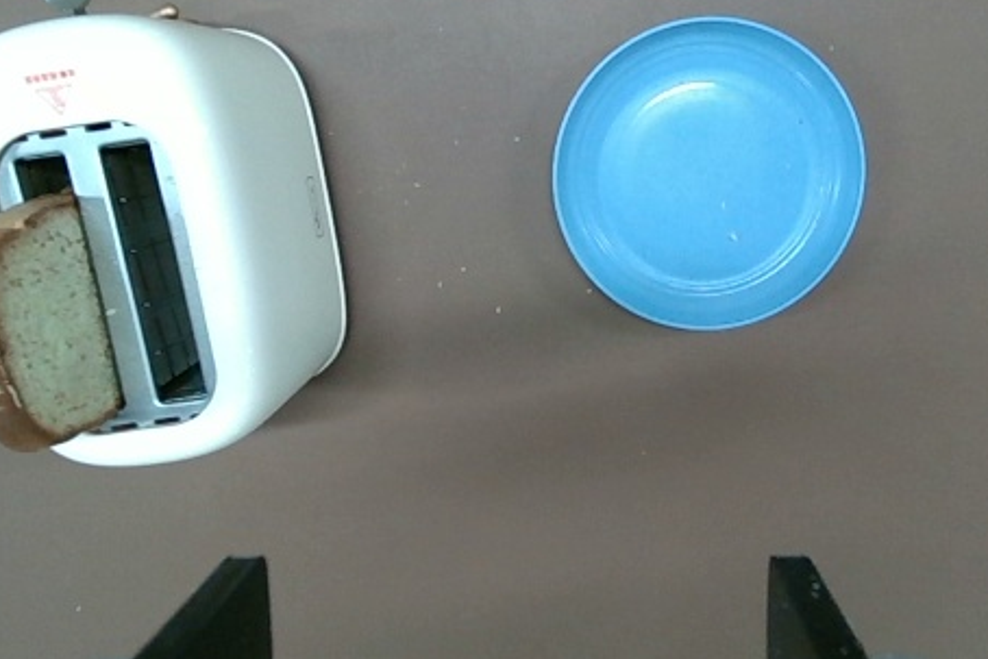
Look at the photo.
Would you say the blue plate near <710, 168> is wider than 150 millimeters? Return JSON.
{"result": true}
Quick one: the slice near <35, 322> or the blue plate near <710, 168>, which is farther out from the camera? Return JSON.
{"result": "blue plate"}
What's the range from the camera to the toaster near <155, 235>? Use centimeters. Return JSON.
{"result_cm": 41.8}
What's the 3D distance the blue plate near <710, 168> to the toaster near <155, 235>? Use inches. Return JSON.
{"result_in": 13.0}
